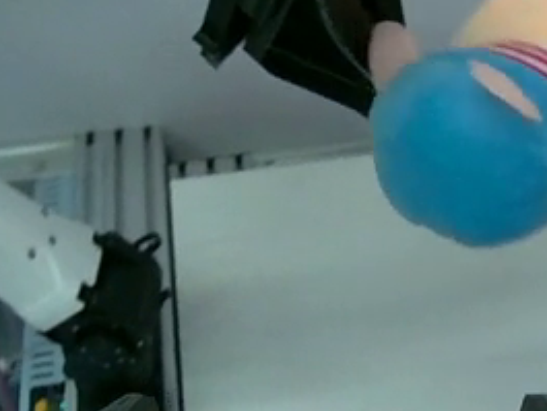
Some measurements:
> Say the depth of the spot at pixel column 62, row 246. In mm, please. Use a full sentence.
From the viewpoint of this photo, the spot at pixel column 62, row 246 is 553 millimeters away.
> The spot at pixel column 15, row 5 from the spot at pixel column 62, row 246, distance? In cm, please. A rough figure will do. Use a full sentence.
Going straight from the spot at pixel column 15, row 5 to the spot at pixel column 62, row 246 covers 31 centimeters.
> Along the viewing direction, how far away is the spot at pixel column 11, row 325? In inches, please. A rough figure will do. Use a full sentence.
The spot at pixel column 11, row 325 appears at a camera distance of 29 inches.
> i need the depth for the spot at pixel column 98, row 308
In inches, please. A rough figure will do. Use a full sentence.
In this image, the depth of the spot at pixel column 98, row 308 is roughly 22 inches.
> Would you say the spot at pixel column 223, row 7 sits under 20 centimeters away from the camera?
No.
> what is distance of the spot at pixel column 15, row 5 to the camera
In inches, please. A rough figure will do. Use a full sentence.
The estimated depth of the spot at pixel column 15, row 5 from the camera is 30 inches.
